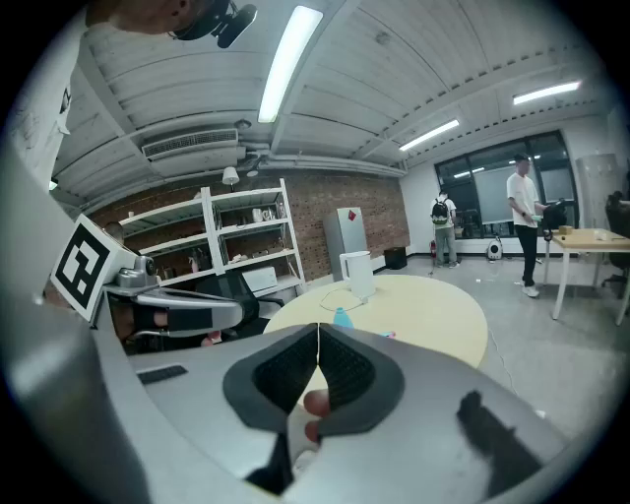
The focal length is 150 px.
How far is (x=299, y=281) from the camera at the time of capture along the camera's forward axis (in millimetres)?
2079

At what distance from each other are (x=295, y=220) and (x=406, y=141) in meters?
3.158

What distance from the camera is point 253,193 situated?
5.776ft

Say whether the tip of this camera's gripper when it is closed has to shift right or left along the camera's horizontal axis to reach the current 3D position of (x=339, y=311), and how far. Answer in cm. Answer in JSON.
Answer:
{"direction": "right", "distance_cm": 7.0}

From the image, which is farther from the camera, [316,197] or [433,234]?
[433,234]

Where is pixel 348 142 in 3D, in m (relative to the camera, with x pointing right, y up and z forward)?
(0.620, 2.301, 2.669)

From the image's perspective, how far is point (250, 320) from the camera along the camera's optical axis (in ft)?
4.416

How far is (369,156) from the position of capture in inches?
131.95

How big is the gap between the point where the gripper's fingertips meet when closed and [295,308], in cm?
81.7

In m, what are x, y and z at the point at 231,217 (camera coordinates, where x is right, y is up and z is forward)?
(-1.431, 0.573, 2.196)

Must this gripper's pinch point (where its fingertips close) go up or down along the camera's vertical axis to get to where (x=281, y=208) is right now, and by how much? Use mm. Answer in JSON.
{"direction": "up", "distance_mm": 695}

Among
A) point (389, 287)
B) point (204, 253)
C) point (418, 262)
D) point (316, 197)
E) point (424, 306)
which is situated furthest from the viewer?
point (418, 262)

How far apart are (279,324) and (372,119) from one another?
3171 mm

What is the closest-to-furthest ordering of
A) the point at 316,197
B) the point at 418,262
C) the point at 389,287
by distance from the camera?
the point at 389,287 < the point at 316,197 < the point at 418,262

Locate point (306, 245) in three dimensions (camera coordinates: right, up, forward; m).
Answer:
(-0.246, 0.125, 2.868)

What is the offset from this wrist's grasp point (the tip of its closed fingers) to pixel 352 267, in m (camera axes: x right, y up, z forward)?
(0.197, -0.033, 0.722)

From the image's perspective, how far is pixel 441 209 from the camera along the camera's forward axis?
2.439m

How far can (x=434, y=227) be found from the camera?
9.220 ft

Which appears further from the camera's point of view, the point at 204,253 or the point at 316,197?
the point at 316,197

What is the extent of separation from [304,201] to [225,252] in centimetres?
172.0

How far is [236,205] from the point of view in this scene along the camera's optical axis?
205.7cm

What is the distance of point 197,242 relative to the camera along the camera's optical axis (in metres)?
1.814

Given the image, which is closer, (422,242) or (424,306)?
(424,306)

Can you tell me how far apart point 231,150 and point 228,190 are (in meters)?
0.694

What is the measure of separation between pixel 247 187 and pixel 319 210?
1.447 meters

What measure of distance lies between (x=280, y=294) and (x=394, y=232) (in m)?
3.548

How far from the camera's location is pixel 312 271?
9.592ft
